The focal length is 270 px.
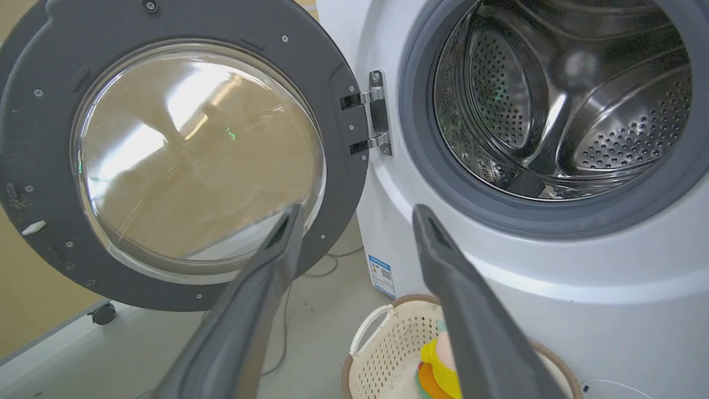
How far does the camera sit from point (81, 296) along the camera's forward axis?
0.755 metres

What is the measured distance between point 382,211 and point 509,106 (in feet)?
1.386

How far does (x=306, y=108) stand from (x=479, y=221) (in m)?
0.307

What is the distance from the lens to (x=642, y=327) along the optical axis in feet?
0.949

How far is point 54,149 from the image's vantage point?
0.909 feet

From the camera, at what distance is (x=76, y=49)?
10.20 inches

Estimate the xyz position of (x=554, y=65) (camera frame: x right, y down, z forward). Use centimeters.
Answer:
(42.2, -27.8, 55.5)

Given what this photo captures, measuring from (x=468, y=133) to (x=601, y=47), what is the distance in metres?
0.302

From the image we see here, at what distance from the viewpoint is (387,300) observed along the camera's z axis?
71.1 centimetres

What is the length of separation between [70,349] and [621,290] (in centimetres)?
125.4

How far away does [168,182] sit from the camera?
33.3 centimetres

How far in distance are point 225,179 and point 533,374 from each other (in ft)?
1.222

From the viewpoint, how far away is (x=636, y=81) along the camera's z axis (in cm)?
47.5

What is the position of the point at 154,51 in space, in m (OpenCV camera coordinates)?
(-0.219, -0.161, 0.289)

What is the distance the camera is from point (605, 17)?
462 mm

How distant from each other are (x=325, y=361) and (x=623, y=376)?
509 millimetres

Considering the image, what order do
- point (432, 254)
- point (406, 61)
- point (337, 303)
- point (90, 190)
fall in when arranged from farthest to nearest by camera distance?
point (337, 303) > point (406, 61) > point (90, 190) > point (432, 254)

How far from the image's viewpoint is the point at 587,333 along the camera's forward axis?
0.340m

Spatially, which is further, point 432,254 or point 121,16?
point 121,16

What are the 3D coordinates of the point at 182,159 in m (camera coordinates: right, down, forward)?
(-0.210, -0.047, 0.330)

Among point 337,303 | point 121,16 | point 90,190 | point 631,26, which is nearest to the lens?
point 121,16

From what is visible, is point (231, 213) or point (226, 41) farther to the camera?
point (231, 213)
